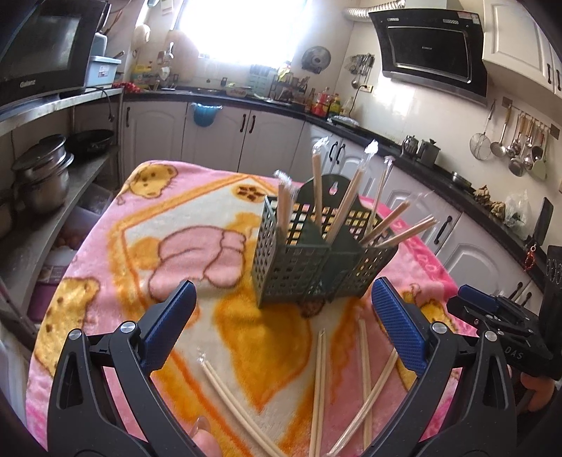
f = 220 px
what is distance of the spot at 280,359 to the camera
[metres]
about 0.207 metres
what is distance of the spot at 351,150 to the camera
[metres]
about 1.083 metres
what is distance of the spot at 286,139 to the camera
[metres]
about 1.474 metres
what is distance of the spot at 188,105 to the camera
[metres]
about 1.067 metres
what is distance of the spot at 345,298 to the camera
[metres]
about 0.308 metres
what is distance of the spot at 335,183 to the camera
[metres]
about 0.270 metres
